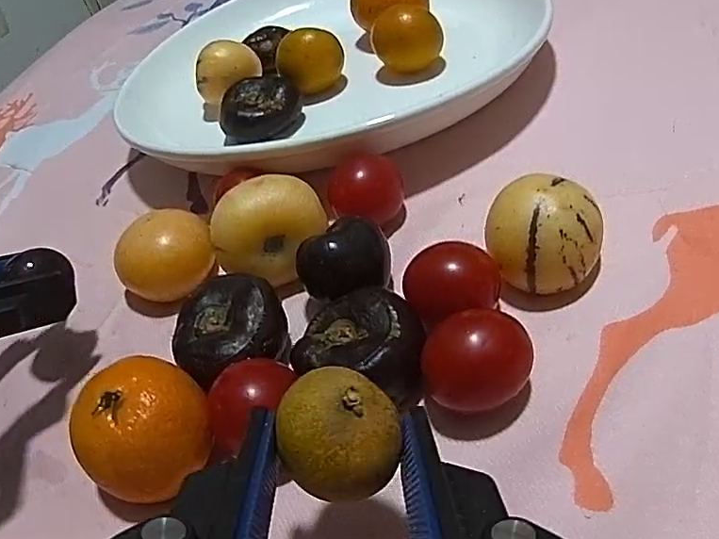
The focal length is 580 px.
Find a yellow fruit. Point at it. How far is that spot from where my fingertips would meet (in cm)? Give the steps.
Where the fingertips would meet: at (344, 438), depth ≈ 12.9 cm
Yellow fruit: at (543, 233), depth ≈ 16.9 cm
Forward = object depth − fingertip depth = 16.9 − 12.9 = 4.0 cm
Right of the fingertips ≈ 6.1 cm
Down from the fingertips ≈ -5.0 cm
Total distance = √(forward² + right² + down²) = √(4.0² + 6.1² + (-5.0)²) = 8.8 cm
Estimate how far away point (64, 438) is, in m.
0.192
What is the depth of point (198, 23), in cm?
38.4
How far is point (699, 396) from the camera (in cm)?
14.2
